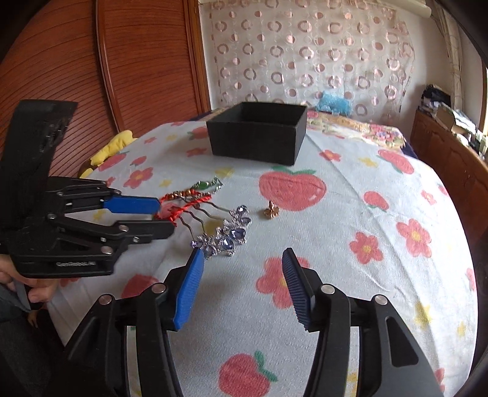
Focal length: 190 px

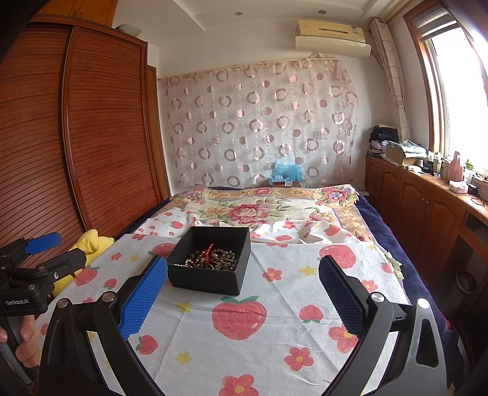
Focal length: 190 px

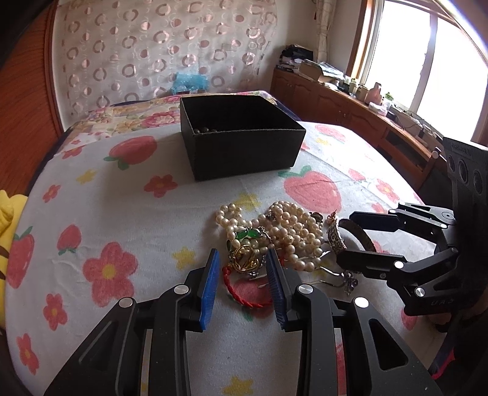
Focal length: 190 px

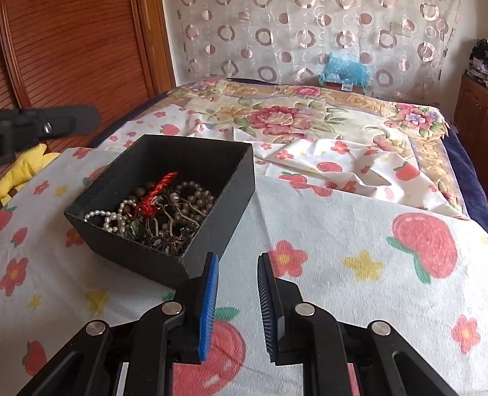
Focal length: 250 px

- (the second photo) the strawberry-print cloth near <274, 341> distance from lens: 193 millimetres
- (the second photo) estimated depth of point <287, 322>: 219 millimetres
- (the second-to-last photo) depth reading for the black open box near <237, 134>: 165 millimetres
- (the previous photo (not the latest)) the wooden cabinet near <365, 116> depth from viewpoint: 1020 millimetres
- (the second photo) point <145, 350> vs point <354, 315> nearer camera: point <354, 315>
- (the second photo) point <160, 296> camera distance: 276 millimetres
